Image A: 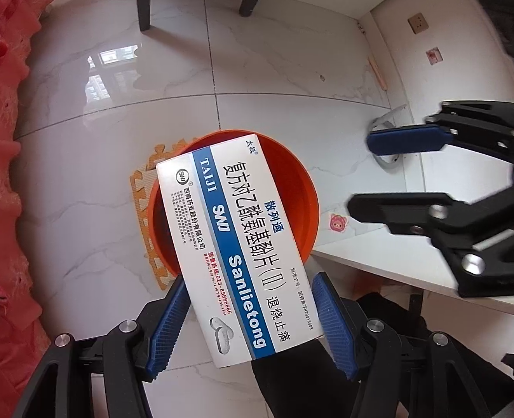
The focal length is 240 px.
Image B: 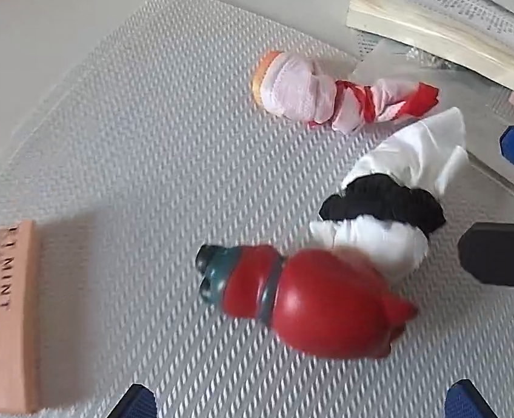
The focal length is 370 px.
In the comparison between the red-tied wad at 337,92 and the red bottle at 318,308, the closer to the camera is the red bottle.
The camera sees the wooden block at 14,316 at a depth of 140 millimeters.
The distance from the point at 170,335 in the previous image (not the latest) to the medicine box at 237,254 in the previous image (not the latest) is 43 millimeters.
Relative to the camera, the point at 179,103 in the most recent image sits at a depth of 202 millimeters.
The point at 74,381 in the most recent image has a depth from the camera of 143 millimeters.
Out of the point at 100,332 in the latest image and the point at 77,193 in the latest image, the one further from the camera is the point at 77,193 in the latest image.
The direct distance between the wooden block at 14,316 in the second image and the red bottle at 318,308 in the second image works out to 136 millimeters.
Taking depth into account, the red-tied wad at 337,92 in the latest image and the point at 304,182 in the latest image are 48 millimeters apart.
